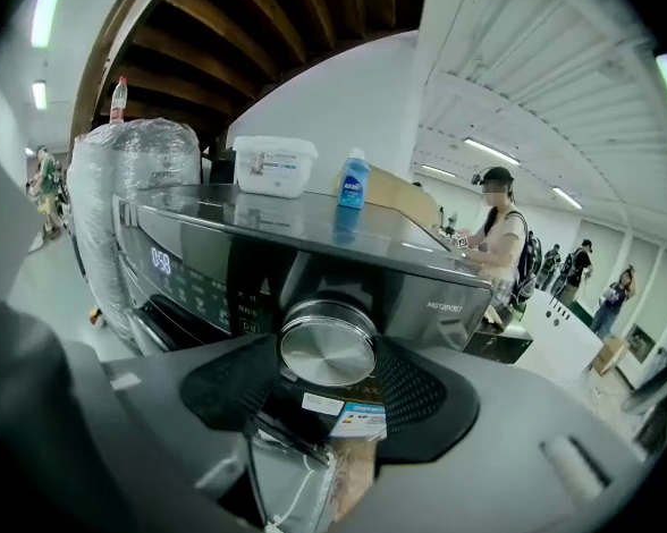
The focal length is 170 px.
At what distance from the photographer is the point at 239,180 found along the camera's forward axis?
29.2 centimetres

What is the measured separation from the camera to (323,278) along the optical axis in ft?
0.33

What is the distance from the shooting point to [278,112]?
117.5cm

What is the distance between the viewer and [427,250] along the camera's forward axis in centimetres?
11.7

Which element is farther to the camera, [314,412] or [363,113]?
[363,113]

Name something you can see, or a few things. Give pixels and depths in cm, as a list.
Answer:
- small blue bottle (354, 180): 30.0 cm
- white lidded tub (275, 163): 26.9 cm

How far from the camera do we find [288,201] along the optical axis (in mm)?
204

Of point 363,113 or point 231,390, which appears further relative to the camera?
point 363,113

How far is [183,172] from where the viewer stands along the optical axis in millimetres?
513

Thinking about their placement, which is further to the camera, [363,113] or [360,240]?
[363,113]

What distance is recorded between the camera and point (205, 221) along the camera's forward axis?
0.342 feet

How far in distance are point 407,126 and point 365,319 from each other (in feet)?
5.90

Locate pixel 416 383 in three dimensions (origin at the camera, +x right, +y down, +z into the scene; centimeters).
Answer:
(3.6, 5.1, 6.3)

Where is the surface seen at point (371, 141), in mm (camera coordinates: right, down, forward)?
(330, -1057, 1216)

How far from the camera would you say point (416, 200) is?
0.81 meters

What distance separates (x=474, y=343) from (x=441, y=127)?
399.4cm

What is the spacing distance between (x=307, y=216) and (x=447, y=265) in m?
0.12

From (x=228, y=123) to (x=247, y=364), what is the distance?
2174mm
